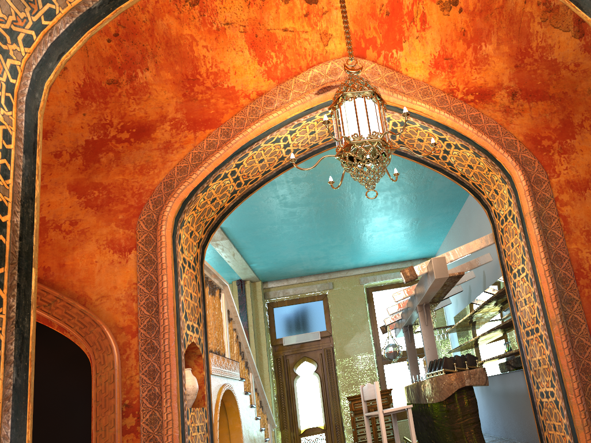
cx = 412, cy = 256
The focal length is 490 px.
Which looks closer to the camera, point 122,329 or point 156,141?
point 122,329

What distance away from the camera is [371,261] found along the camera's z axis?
1246 cm

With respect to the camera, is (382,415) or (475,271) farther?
(475,271)

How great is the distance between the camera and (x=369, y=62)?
5337 mm

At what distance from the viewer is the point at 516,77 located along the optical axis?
5705mm

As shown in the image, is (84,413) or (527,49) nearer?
(84,413)

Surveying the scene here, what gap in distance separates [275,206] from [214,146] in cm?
309

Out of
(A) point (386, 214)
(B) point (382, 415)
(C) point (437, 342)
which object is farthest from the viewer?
(C) point (437, 342)

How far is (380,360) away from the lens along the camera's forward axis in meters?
12.4

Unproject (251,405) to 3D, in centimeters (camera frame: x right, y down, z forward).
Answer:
(-244, 227, 749)

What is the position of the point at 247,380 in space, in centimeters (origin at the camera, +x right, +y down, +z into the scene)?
(-268, 202, 800)

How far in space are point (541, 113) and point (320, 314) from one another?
8.52m

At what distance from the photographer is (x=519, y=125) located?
5555 mm

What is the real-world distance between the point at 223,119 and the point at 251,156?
486 mm

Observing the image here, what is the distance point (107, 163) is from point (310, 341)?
804 cm

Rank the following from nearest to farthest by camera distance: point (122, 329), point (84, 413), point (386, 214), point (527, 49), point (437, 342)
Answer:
point (122, 329), point (84, 413), point (527, 49), point (386, 214), point (437, 342)

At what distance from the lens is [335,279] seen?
41.7ft

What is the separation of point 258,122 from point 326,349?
8.14 m

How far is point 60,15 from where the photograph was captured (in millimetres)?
2728

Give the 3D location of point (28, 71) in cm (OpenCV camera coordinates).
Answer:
(-211, -101, 267)

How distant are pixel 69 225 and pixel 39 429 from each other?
2055 millimetres

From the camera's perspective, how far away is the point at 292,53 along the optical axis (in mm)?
5215

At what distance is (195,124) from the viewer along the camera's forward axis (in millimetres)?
5103
